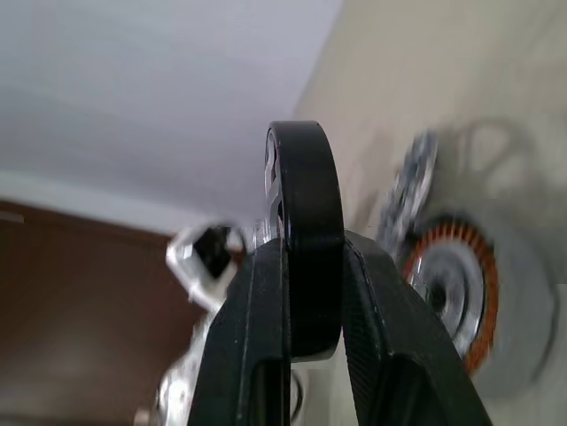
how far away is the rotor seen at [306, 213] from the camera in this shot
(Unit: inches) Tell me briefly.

From the viewpoint of this photo, the rotor seen at [306, 213] is 3 inches away.

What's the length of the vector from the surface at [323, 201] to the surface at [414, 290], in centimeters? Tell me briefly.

The surface at [414, 290] lies at a distance from the surface at [323, 201] of about 3 centimeters.

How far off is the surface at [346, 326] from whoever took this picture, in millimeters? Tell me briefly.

The surface at [346, 326] sits 80 millimeters from the camera.

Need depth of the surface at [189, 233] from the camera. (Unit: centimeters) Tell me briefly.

The depth of the surface at [189, 233] is 30 centimeters.

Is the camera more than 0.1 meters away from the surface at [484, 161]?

yes

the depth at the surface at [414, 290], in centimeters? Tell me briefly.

From the viewpoint of this photo, the surface at [414, 290] is 7 centimeters away.

